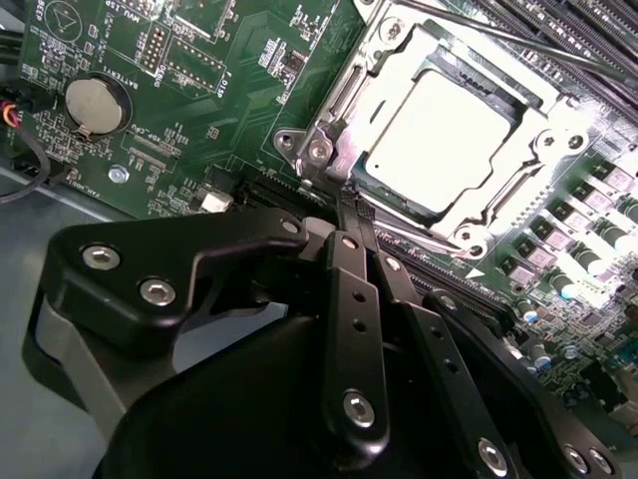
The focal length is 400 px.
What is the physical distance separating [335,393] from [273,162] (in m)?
0.108

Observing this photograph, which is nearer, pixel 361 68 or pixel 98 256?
pixel 98 256

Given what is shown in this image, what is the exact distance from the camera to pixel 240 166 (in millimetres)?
157

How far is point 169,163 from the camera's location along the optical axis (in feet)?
0.515

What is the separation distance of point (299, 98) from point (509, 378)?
111 millimetres

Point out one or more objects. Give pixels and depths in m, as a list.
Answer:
- cpu cover (538, 161): 0.147 m

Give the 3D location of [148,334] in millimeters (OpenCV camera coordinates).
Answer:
(-28, 16, 65)

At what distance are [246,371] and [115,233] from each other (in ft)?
0.125

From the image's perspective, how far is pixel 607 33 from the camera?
0.421 ft

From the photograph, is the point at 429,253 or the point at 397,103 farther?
the point at 429,253

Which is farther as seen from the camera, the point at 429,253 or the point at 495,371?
the point at 429,253

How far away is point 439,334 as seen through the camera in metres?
0.095

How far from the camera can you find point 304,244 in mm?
110

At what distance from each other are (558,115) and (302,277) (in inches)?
4.39

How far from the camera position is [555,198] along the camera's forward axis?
16.0 centimetres

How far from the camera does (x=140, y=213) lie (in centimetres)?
16.9

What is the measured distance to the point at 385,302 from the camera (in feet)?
0.348

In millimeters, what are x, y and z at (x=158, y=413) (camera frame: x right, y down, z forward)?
(-23, 26, 57)
